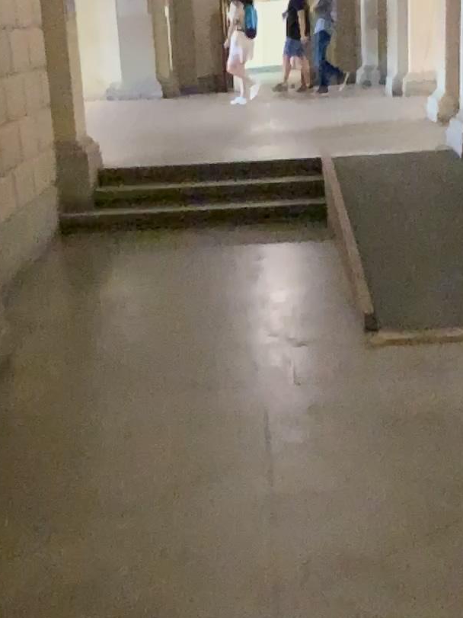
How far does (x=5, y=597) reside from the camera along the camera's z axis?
10.7 ft

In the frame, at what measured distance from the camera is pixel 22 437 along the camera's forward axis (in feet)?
14.8

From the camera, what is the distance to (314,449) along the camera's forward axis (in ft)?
13.9

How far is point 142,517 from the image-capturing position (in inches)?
148
